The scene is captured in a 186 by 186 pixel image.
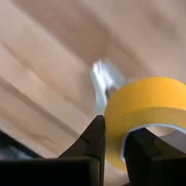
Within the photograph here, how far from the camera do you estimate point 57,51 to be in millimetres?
182

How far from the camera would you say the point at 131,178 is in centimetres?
8.0

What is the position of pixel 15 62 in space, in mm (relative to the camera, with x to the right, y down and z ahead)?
(-92, -36, 201)

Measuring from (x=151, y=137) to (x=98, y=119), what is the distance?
0.111 feet

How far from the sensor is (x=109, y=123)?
86 mm

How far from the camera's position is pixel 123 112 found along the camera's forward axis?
0.270 ft

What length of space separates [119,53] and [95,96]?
61mm

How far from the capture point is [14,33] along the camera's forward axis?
0.595ft

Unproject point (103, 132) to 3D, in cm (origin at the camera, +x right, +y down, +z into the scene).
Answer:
(0.5, 1.9, 8.0)

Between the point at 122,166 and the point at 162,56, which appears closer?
the point at 122,166

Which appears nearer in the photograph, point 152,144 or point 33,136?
point 152,144

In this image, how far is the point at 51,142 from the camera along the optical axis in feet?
0.879

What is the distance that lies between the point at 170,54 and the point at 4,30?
174 millimetres

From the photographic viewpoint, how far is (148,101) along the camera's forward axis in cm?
8.0

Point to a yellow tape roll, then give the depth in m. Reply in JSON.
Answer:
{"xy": [163, 111], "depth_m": 0.077}

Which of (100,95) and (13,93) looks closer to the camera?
(100,95)

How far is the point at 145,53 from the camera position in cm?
16.3

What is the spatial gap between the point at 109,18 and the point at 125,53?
3.6 centimetres
